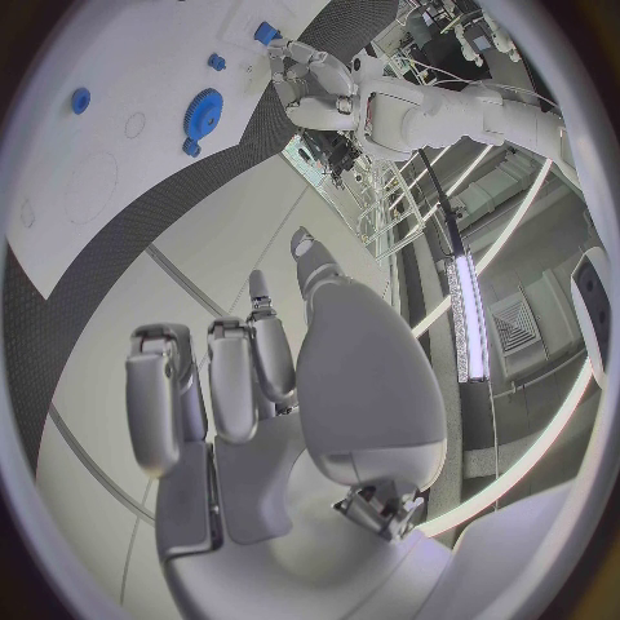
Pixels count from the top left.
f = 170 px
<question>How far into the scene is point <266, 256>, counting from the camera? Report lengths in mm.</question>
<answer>Its depth is about 1011 millimetres.</answer>
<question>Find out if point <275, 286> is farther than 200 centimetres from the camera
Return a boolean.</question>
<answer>false</answer>
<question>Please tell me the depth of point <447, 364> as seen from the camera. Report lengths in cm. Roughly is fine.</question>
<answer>Point <447, 364> sits about 149 centimetres away.</answer>
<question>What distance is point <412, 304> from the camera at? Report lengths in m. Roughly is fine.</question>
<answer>About 2.09 metres.</answer>
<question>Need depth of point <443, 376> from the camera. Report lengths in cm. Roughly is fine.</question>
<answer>Looks like 149 centimetres.</answer>
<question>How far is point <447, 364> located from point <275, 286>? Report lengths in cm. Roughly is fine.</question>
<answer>Roughly 190 centimetres.</answer>
